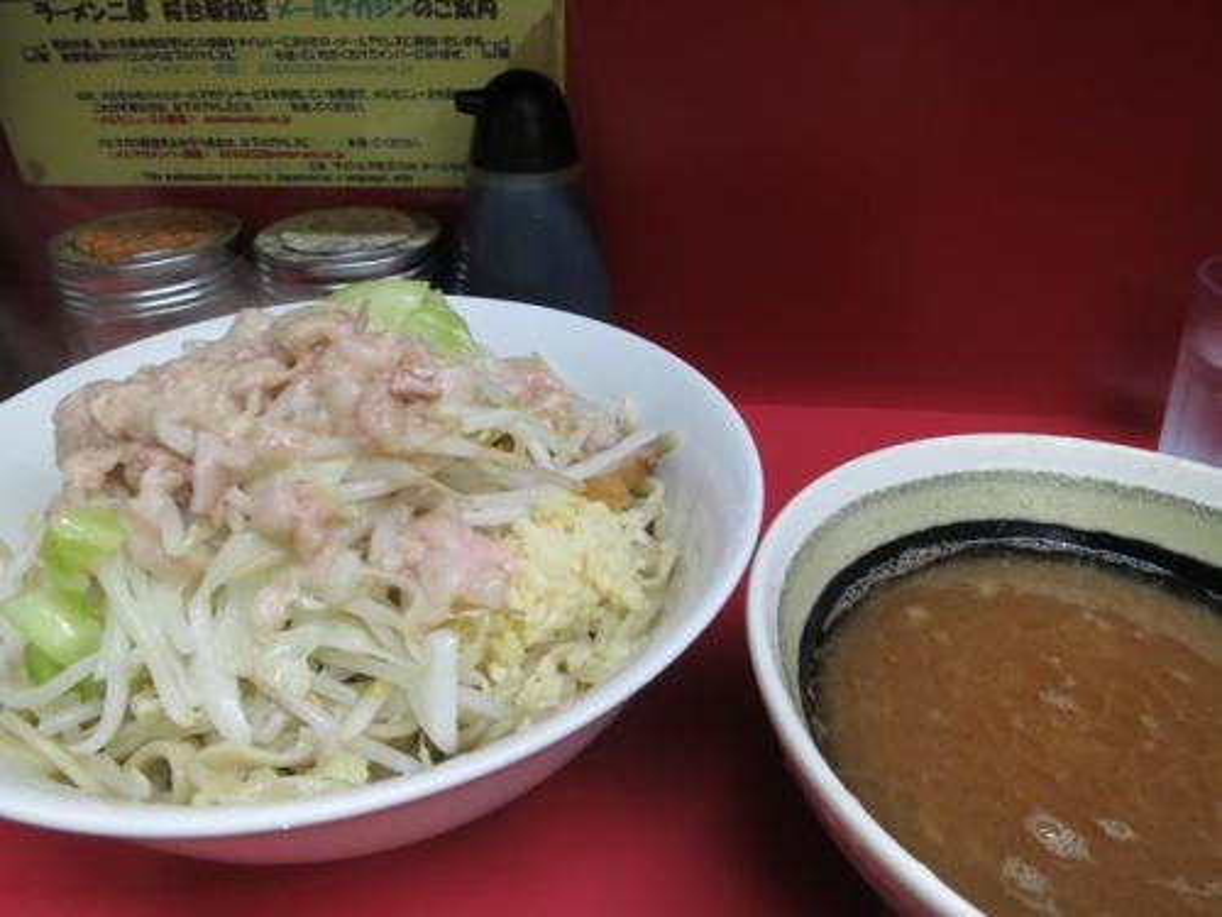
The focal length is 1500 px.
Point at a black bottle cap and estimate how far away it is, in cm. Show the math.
Pixel: (519, 123)
Endpoints: (455, 94), (575, 155)
Size in the image = sqrt((575 - 455)^2 + (155 - 94)^2) = 135 px
Real size ≈ 4.9 cm
Distance = focal length * real size / size in the image = 1500 * 4.9 / 135 = 54.4 cm
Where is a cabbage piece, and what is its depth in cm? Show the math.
Pixel: (411, 314)
Endpoints: (343, 287), (477, 346)
Size in the image = sqrt((477 - 343)^2 + (346 - 287)^2) = 146 px
Real size ≈ 4.7 cm
Distance = focal length * real size / size in the image = 1500 * 4.7 / 146 = 48.3 cm
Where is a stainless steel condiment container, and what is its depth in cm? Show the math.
Pixel: (147, 272)
Endpoints: (57, 292), (240, 253)
Size in the image = sqrt((240 - 57)^2 + (292 - 253)^2) = 187 px
Real size ≈ 7.4 cm
Distance = focal length * real size / size in the image = 1500 * 7.4 / 187 = 59.4 cm
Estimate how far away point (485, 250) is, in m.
0.57
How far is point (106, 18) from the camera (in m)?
0.58
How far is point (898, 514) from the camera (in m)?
0.45
